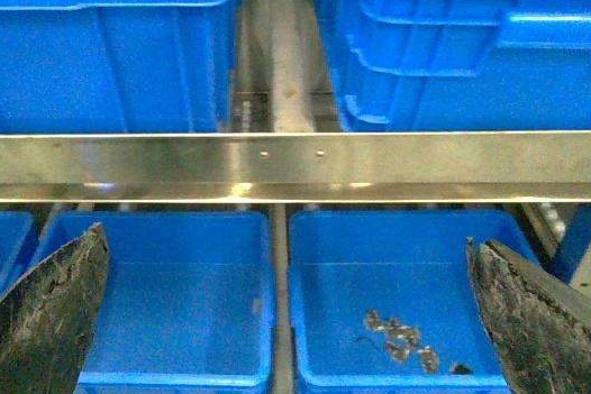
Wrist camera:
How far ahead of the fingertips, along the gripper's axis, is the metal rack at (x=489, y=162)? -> Approx. 27.2 cm.
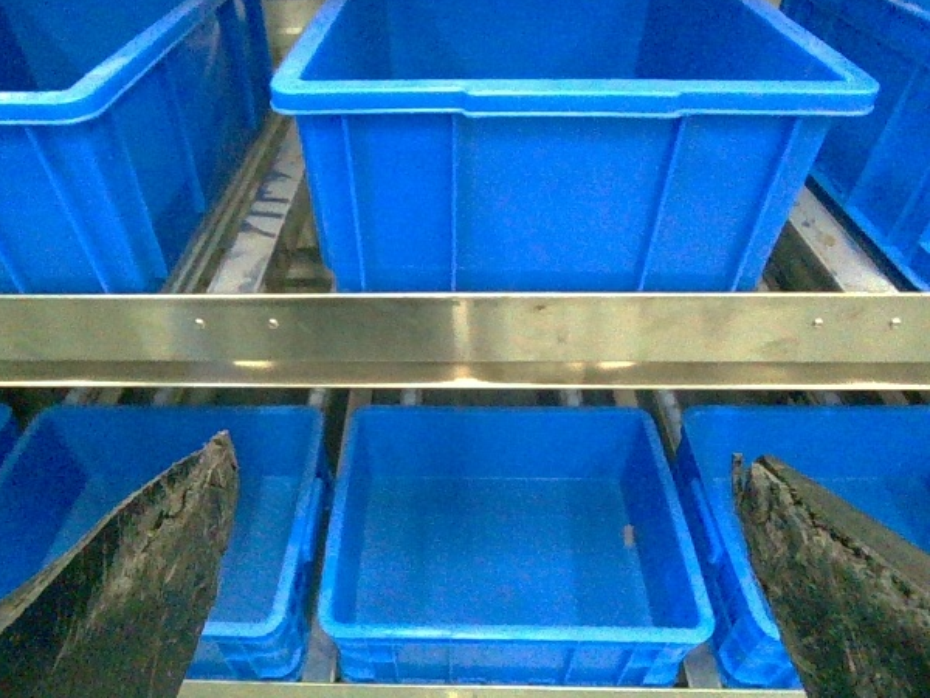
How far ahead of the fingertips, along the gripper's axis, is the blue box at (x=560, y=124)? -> Approx. 31.0 cm.
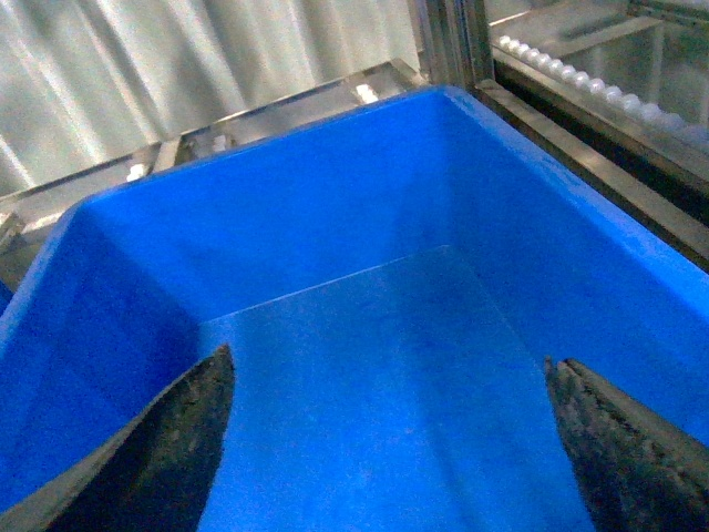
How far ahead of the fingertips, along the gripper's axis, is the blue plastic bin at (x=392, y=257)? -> Approx. 32.6 cm.
